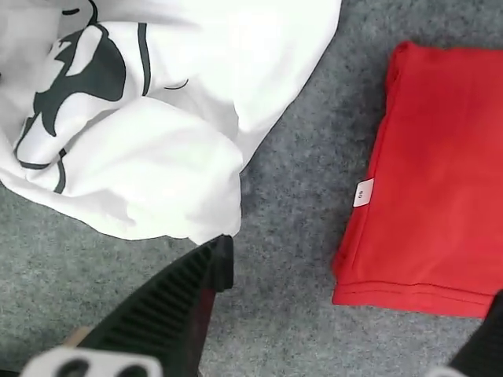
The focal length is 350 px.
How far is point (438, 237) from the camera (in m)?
0.23
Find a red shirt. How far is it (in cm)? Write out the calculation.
Location: (440, 173)
Endpoints: (414, 311), (438, 49)
Size in the image = sqrt((438 - 414)**2 + (311 - 49)**2) = 263 px
Actual size ~ 16.7 cm
Depth = focal length * actual size / size in the image = 350 * 16.7 / 263 = 22.2 cm
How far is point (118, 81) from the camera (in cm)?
17.9
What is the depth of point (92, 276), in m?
0.24
